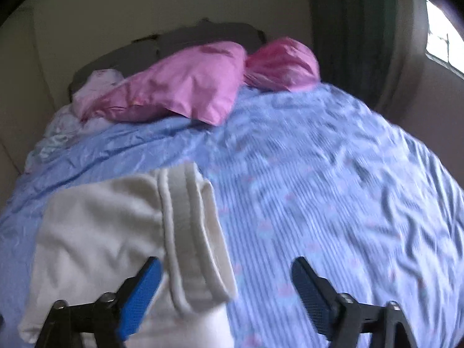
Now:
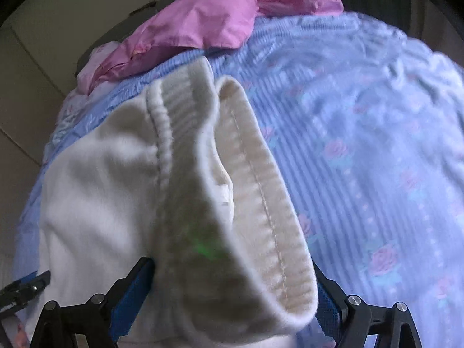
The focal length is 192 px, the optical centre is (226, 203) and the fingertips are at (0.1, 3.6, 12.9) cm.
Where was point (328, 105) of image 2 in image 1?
[268, 193]
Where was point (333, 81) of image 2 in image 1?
[278, 172]
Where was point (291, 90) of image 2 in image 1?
[247, 177]
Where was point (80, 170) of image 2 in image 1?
[97, 211]
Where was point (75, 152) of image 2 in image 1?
[90, 195]
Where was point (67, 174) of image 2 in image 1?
[83, 209]
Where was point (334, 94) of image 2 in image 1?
[275, 184]
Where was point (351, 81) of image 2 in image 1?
[293, 171]
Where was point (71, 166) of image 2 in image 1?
[87, 205]
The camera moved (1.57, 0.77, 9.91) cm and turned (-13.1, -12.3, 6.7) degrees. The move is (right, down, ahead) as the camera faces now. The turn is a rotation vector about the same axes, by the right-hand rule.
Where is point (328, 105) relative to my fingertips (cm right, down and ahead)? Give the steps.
In image 1: (268, 193)
Lens distortion: too large to triangulate
Depth by eye ≈ 14.2 cm
Right of the camera ≈ 9.4 cm
Down from the camera ≈ -9.0 cm
Offset = (right, down, depth) − fingertips = (9.4, -9.0, 14.2) − (0.1, 3.6, 12.9) = (9.3, -12.6, 1.3) cm
If I closed now, would that point be between the fingertips? no
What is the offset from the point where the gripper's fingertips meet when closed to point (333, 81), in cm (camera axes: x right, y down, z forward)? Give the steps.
In image 1: (278, 172)
Lens distortion: too large to triangulate
Depth by eye ≈ 15.3 cm
Right of the camera ≈ 11.7 cm
Down from the camera ≈ -13.4 cm
Offset = (right, down, depth) − fingertips = (11.7, -13.4, 15.3) − (0.1, 3.6, 12.9) = (11.6, -17.0, 2.4) cm
If I closed now, would that point be between the fingertips? no
